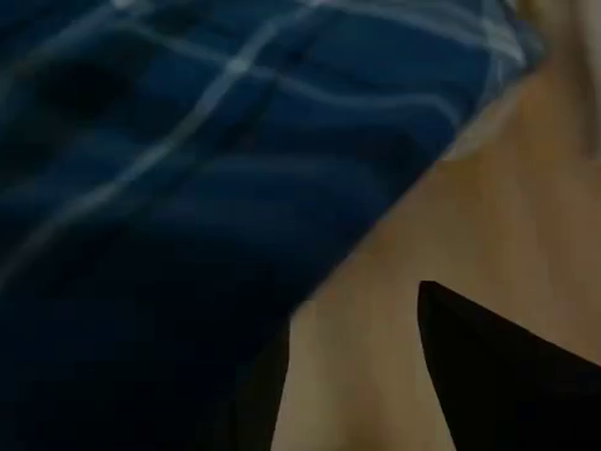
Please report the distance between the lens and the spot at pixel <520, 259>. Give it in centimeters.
22 cm

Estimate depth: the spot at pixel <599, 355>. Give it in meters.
0.22 m

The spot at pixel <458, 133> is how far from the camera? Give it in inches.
9 in

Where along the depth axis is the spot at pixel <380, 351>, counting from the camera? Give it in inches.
9 in

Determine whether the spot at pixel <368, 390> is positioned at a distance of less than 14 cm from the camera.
nope

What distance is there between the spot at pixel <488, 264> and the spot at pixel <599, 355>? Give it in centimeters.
8 cm

